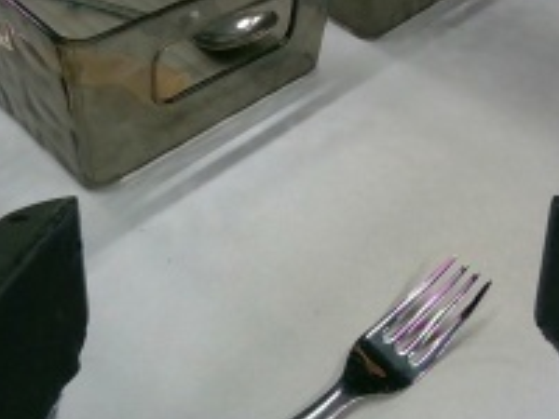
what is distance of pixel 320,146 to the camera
Somewhere near 29.4cm.
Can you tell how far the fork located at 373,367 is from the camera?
The depth is 21.7cm.
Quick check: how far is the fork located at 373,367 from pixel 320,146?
Approximately 11.7cm.
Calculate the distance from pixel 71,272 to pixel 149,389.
My estimate is 12.7cm.
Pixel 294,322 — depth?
That's 22.8cm.
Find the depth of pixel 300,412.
Somewhere near 20.6cm.
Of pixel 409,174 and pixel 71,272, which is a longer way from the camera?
It's pixel 409,174.
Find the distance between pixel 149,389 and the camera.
Pixel 149,389 sits about 20.5cm away.
